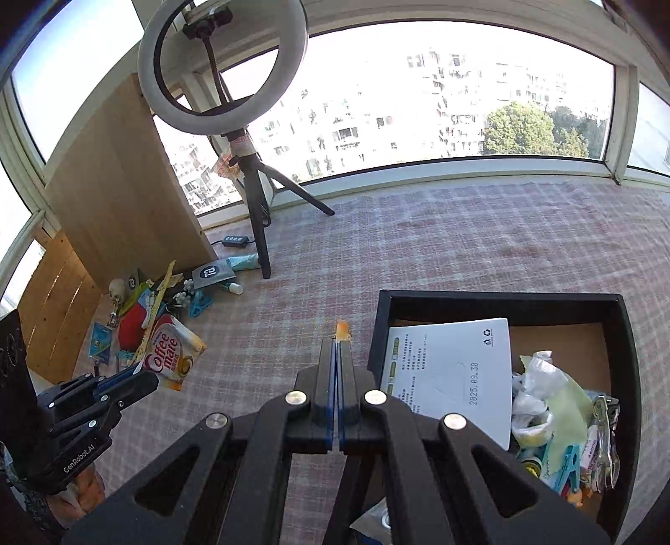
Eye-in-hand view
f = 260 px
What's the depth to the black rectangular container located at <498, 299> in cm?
Close to 22.5 cm.

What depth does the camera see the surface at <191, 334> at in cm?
The camera is 18.4 cm from the surface at <191, 334>.

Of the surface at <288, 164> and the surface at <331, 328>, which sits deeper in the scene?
the surface at <288, 164>

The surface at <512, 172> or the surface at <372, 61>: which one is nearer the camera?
I'd say the surface at <372, 61>.

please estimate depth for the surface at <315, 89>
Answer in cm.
Roughly 35.1 cm.

